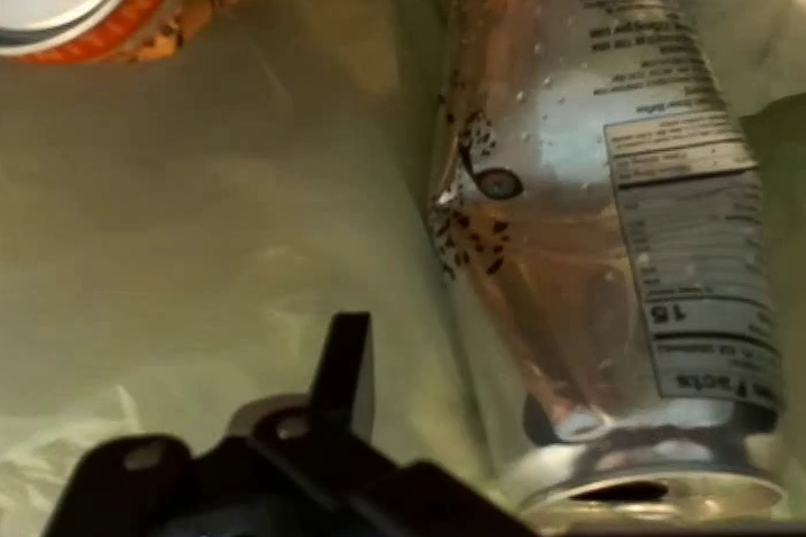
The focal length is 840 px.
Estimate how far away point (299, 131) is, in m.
0.198
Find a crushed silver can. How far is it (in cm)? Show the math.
Position in the image: (595, 196)
Opposite edges: (432, 231), (760, 193)
Size in the image = sqrt((760 - 432)^2 + (231 - 193)^2) = 330 px
Physical size: about 7.3 cm
Depth = focal length * physical size / size in the image = 840 * 7.3 / 330 = 18.6 cm
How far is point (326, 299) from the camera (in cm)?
17.6
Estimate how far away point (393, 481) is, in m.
0.095
